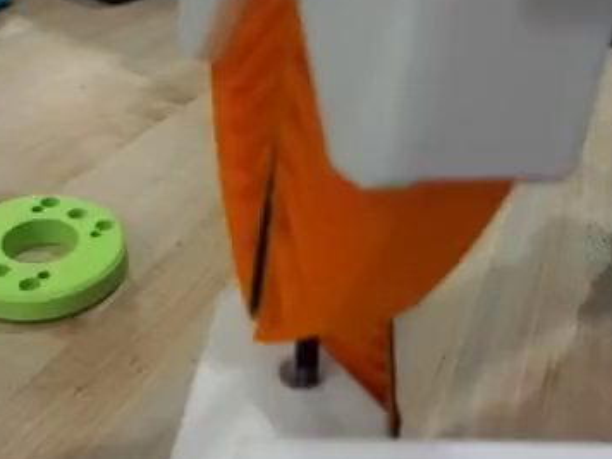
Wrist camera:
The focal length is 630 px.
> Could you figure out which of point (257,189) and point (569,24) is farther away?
point (257,189)
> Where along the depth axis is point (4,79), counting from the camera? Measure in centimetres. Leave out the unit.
53.3
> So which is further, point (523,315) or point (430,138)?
point (523,315)
